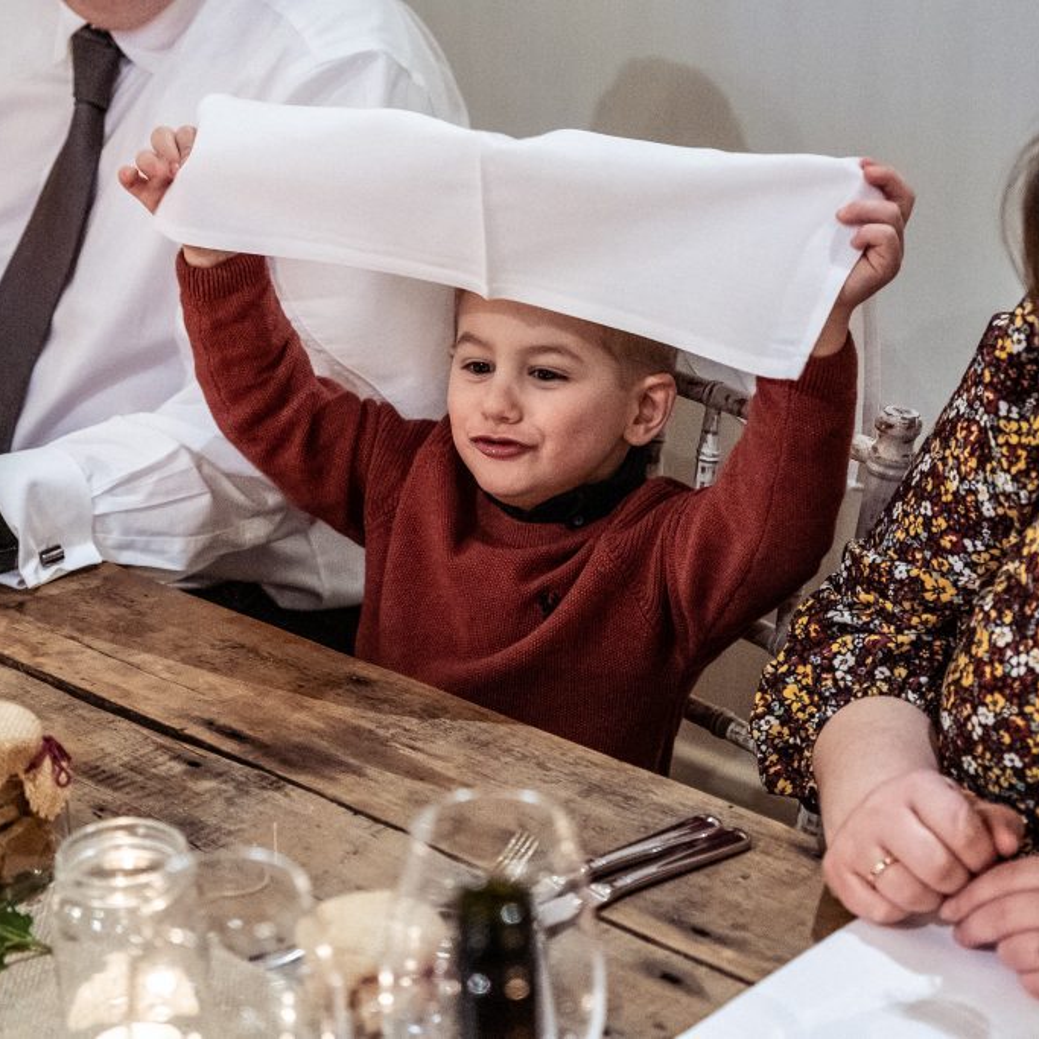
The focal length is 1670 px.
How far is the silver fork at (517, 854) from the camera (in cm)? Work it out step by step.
Opposite edges: (526, 830), (504, 876)
Physical size across the line of sight ≈ 2.3 cm
Size in the image = √((526 - 504)² + (876 - 830)²) = 51 px
Depth = focal length × physical size / size in the image = 1670 × 2.3 / 51 = 75.3 cm
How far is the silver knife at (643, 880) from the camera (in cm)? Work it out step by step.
Opposite edges: (537, 922), (749, 837)
Physical size across the line of sight ≈ 13.8 cm
Size in the image = √((749 - 537)² + (922 - 837)²) = 228 px
Depth = focal length × physical size / size in the image = 1670 × 13.8 / 228 = 101.1 cm
